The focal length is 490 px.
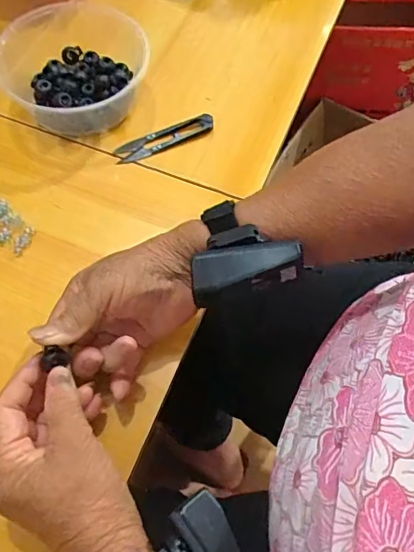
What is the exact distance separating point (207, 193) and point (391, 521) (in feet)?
1.035

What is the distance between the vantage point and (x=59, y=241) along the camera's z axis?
433 millimetres

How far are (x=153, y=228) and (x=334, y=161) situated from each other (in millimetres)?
189

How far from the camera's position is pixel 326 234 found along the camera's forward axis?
0.310 metres

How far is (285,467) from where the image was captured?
32.8 cm

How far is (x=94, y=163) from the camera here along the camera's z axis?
0.465 metres

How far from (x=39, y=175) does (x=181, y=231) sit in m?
0.197

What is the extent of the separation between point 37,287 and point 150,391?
13.2 cm

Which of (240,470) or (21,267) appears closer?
(21,267)

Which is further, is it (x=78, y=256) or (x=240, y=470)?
(x=240, y=470)

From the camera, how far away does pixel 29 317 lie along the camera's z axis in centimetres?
40.1

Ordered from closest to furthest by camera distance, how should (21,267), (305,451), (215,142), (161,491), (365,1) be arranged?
(305,451), (21,267), (215,142), (161,491), (365,1)

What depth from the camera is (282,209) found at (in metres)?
0.313

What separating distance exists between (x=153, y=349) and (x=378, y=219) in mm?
196

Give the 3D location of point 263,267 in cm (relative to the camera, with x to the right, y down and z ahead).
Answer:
(3.4, -0.5, 28.7)

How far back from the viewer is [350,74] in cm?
84.1

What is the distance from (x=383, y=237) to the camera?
1.015 ft

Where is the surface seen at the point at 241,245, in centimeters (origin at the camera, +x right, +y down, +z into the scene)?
(2.1, -1.9, 30.2)

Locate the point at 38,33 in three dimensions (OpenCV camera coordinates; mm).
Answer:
(-171, -245, 490)

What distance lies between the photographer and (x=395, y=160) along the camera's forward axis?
0.289 meters

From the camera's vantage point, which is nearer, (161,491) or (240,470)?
(161,491)

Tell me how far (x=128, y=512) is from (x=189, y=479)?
1.506ft

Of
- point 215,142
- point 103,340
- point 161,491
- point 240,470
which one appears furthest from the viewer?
point 240,470
